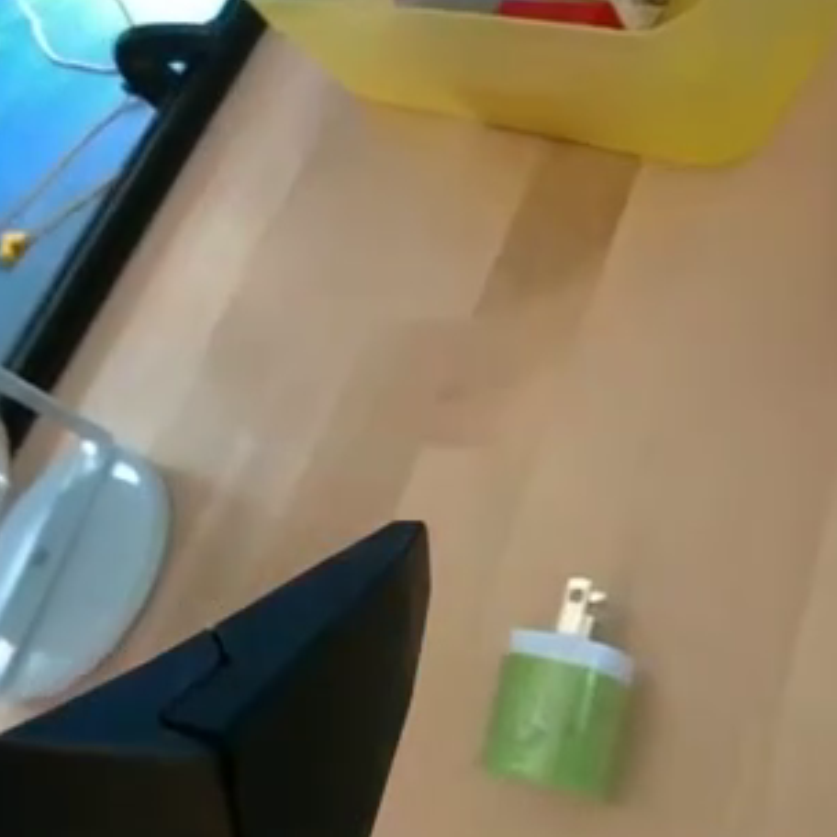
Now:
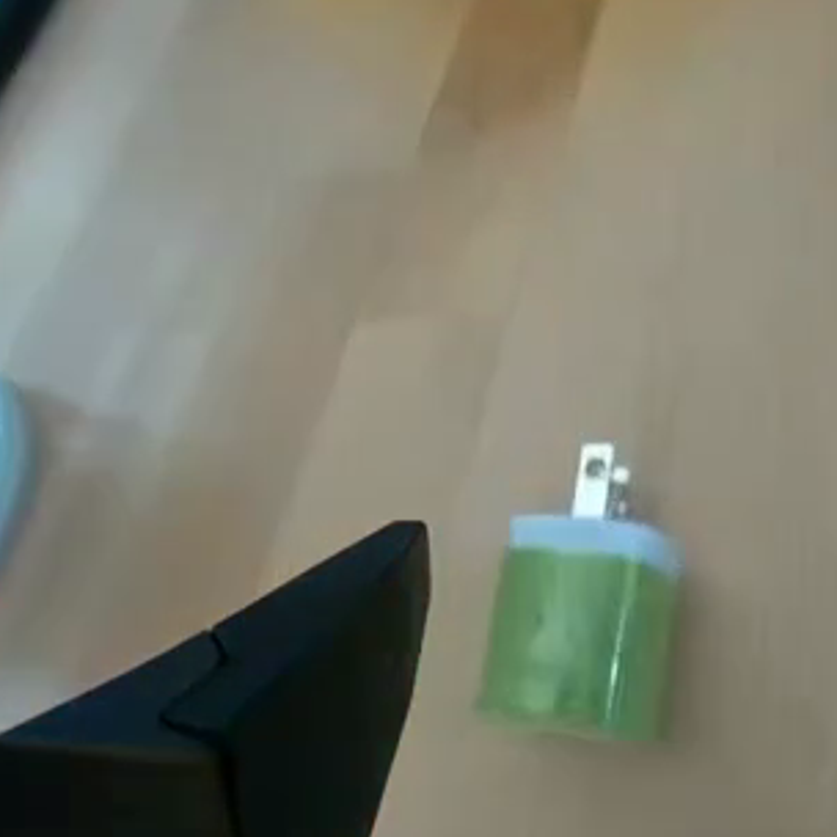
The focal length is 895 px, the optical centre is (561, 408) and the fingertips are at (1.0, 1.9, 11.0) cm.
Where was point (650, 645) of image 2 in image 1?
[604, 734]
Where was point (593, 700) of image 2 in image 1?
[561, 769]
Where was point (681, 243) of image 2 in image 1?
[666, 416]
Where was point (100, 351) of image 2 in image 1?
[226, 442]
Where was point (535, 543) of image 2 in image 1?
[526, 651]
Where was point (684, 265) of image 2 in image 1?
[665, 435]
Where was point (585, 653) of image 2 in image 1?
[556, 735]
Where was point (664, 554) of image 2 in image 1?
[621, 667]
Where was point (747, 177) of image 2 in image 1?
[721, 365]
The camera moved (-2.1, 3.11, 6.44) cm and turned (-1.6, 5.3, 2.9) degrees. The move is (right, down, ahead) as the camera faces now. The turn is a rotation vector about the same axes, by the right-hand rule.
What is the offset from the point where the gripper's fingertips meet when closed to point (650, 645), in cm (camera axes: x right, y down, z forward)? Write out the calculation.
In image 1: (604, 734)
Lens distortion: small
With the camera's turn undone = (604, 734) rotated by (1.6, -5.3, -2.9) degrees = (537, 705)
Disparity in x = 537 − 650 = -113 px
Pixels from centre = 537 − 561 = -24 px
Depth = (focal length × move right − pixels from centre × move ahead) / disparity = (895 × (-2.1) − (-24) × 6.44) / (-113) = (-1879.5 − (-154.56)) / (-113) = -1724.94 / (-113) = 15.3 cm
Right of the camera = (x − centre x) × depth / focal length = (650 − 561) × 15.3 / 895 = 1.5 cm
Down from the camera = (y − centre y) × depth / focal length = (645 − 408) × 15.3 / 895 = 4.1 cm
Offset = (right, down, depth) − fingertips = (1.5, 4.1, 15.3) − (1.0, 1.9, 11.0) = (0.5, 2.2, 4.3) cm
Would closing now pinch that exact spot? no
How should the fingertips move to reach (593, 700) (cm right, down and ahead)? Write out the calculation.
In image 1: (561, 769)
Lens distortion: small
With the camera's turn undone = (561, 769) rotated by (1.6, -5.3, -2.9) degrees = (496, 743)
Disparity in x = 496 − 593 = -97 px
Pixels from centre = 496 − 561 = -65 px
Depth = (focal length × move right − pixels from centre × move ahead) / disparity = (895 × (-2.1) − (-65) × 6.44) / (-97) = (-1879.5 − (-418.6)) / (-97) = -1460.9 / (-97) = 15.1 cm
Right of the camera = (x − centre x) × depth / focal length = (593 − 561) × 15.1 / 895 = 0.5 cm
Down from the camera = (y − centre y) × depth / focal length = (700 − 408) × 15.1 / 895 = 4.9 cm
Offset = (right, down, depth) − fingertips = (0.5, 4.9, 15.1) − (1.0, 1.9, 11.0) = (-0.5, 3.0, 4.1) cm
Would closing now pinch that exact spot? no
